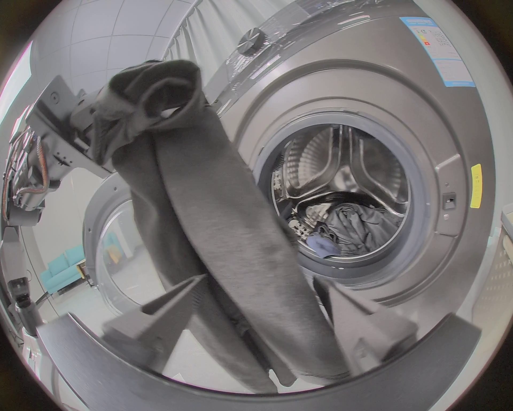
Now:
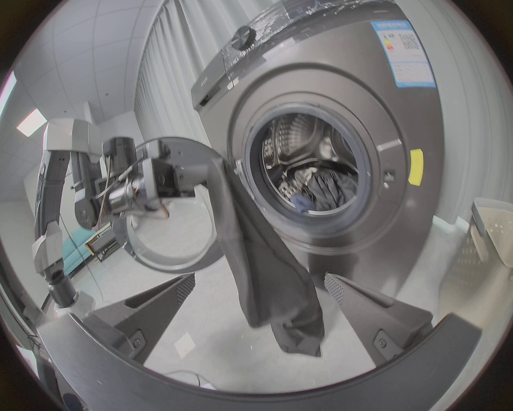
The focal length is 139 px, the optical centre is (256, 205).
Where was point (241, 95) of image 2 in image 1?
[248, 108]
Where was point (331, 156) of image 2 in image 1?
[349, 188]
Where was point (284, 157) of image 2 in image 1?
[294, 191]
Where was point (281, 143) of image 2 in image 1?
[289, 176]
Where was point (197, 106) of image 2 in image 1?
hidden
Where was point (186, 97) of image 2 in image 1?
hidden
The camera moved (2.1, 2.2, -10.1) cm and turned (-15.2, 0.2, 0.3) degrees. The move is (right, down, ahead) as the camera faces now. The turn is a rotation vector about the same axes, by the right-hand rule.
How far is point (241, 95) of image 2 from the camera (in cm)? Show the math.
Match in image 1: (248, 108)
Lens distortion: too large to triangulate
Depth by eye ≈ 28.0 cm
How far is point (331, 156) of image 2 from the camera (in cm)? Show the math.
Match in image 1: (349, 188)
Lens distortion: too large to triangulate
Depth by eye ≈ 48.5 cm
